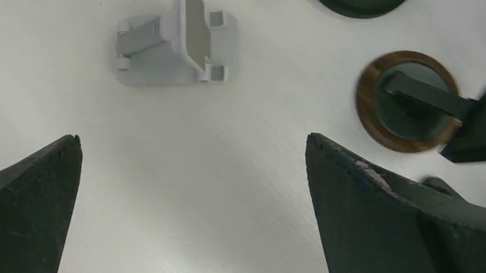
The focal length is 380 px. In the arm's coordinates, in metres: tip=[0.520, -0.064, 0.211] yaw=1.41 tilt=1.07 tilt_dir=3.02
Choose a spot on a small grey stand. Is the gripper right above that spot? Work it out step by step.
Small grey stand: pixel (176, 47)
Spot straight below the gripper: (208, 157)
Gap right in the picture ≈ -0.018 m
Gap up in the picture ≈ 0.070 m
Picture right, in the arm's axes = (cos(yaw), sin(yaw)) = (cos(1.41), sin(1.41)) = (0.160, 0.987)
Picture up, in the arm's axes = (-sin(yaw), cos(yaw)) = (-0.987, 0.160)
Move = gap right · picture right + gap up · picture up = -0.018 · (0.160, 0.987) + 0.070 · (-0.987, 0.160) = (-0.072, -0.007) m
New position = tip + move = (0.520, -0.064) + (-0.072, -0.007) = (0.448, -0.071) m
Length of the move = √((-0.072)² + (-0.007)²) = 0.072 m
Lined up (within 0.02 m)? 0.072 ≥ 0.02, so no
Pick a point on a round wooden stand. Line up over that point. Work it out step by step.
Round wooden stand: pixel (408, 105)
Spot straight below the gripper: (208, 157)
Gap right in the picture ≈ 0.174 m
Gap up in the picture ≈ 0.043 m
Picture right, in the arm's axes = (cos(yaw), sin(yaw)) = (cos(1.41), sin(1.41)) = (0.160, 0.987)
Picture up, in the arm's axes = (-sin(yaw), cos(yaw)) = (-0.987, 0.160)
Move = gap right · picture right + gap up · picture up = 0.174 · (0.160, 0.987) + 0.043 · (-0.987, 0.160) = (-0.015, 0.179) m
New position = tip + move = (0.520, -0.064) + (-0.015, 0.179) = (0.505, 0.115) m
Length of the move = √((-0.015)² + 0.179²) = 0.180 m
Lined up to begin with (within 0.02 m)? 0.180 ≥ 0.02, so no
